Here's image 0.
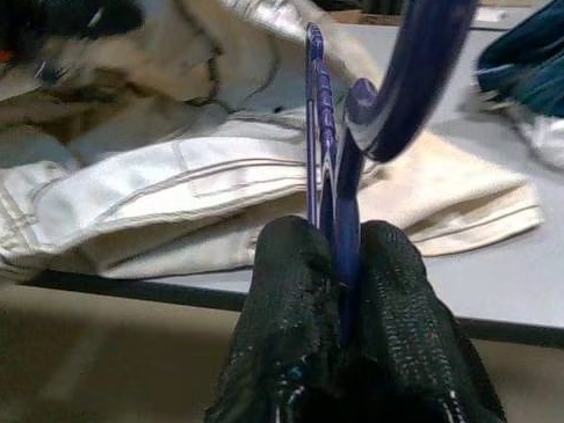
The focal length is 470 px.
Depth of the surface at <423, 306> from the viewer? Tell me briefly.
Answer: Estimated at 65 millimeters.
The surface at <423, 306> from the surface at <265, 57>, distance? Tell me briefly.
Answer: Close to 309 millimeters.
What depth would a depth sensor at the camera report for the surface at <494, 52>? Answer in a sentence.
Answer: The surface at <494, 52> sits about 446 millimeters away.
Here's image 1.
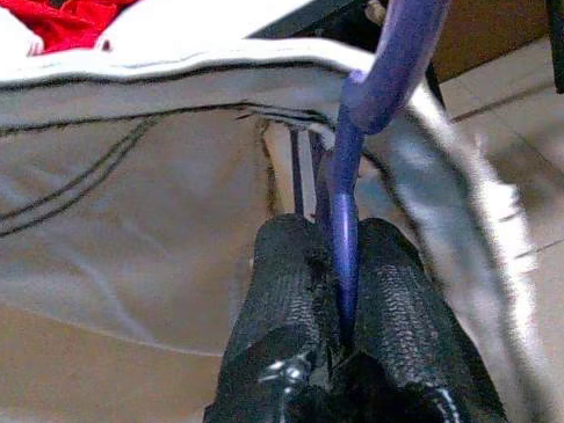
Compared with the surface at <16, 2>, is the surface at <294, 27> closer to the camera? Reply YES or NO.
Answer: YES.
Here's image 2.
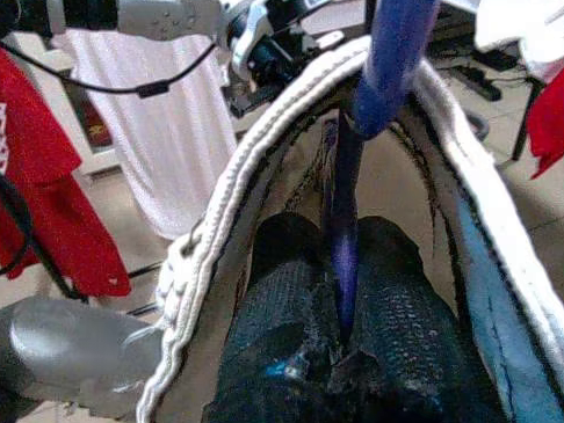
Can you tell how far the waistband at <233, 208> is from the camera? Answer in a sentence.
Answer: The camera is 78 millimeters from the waistband at <233, 208>.
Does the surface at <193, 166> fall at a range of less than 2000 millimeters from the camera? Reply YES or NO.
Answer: YES.
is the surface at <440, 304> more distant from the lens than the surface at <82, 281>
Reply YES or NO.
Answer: NO.
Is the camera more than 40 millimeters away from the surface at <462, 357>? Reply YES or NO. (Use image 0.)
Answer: YES.
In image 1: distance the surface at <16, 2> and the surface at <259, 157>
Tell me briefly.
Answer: ~620 millimeters
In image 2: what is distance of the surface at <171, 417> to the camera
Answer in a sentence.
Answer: It's about 92 millimeters away.
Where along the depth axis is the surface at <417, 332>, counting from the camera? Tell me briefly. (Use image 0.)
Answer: Maybe 61 millimeters.
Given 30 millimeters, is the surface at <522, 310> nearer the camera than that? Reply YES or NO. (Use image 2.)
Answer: NO.
